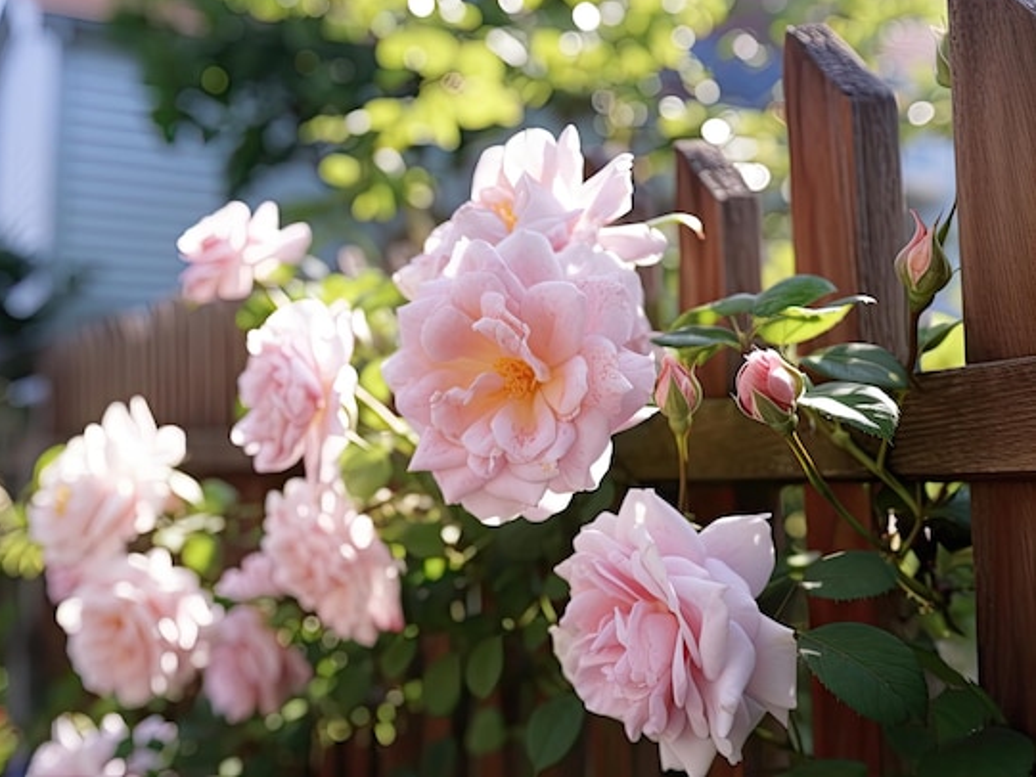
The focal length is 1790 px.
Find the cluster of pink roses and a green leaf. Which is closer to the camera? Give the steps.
Cluster of pink roses: at (148, 588), depth ≈ 97.8 cm
Green leaf: at (866, 670), depth ≈ 62.6 cm
Depths: 62.6 < 97.8
Closer: green leaf
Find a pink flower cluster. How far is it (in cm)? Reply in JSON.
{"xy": [525, 332], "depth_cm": 64.2}
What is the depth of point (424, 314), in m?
0.661
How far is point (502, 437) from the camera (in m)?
0.646
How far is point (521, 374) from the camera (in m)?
0.659
